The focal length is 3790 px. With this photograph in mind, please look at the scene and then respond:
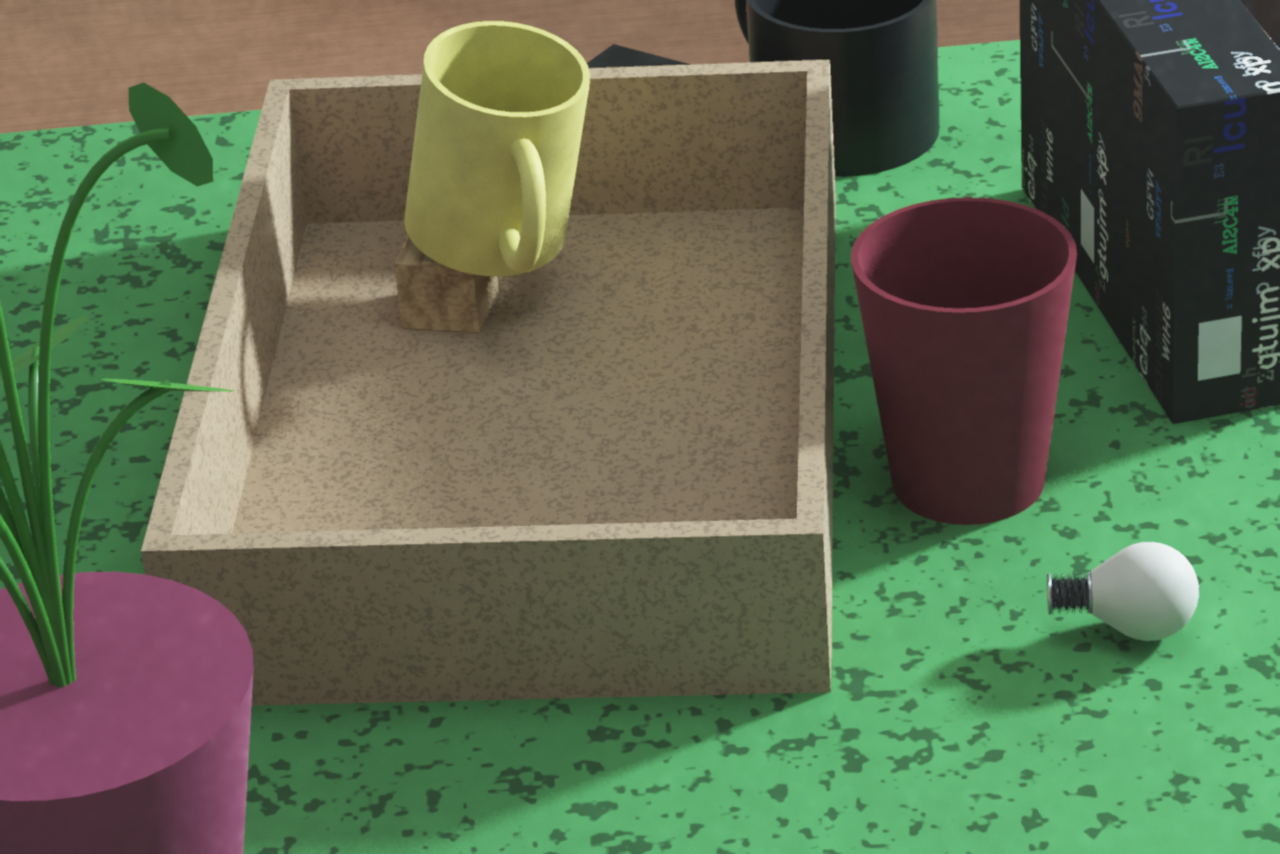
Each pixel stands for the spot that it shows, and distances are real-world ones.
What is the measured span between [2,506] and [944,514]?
17.53 inches

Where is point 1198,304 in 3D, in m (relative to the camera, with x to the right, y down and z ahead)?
(0.232, -0.051, 1.576)

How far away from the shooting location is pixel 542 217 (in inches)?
63.59

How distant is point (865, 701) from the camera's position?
1.460 meters

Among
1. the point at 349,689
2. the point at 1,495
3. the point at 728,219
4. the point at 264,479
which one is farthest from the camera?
the point at 728,219

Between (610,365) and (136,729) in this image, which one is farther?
(610,365)

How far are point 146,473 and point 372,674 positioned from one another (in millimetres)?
203

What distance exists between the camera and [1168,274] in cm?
157.3

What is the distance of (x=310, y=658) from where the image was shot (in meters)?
1.469

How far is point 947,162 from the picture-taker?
1.807 meters

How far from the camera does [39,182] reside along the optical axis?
1849mm

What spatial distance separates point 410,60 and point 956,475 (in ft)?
6.384

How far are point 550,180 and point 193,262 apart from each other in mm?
211

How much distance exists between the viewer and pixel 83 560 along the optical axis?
5.166ft

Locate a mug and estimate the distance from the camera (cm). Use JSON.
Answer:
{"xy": [493, 159], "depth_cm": 163.5}

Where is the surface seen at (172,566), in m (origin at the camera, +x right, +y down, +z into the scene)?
(-0.179, 0.053, 1.448)

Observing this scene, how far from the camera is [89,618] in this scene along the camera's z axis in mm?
1337

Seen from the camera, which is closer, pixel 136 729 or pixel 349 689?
pixel 136 729
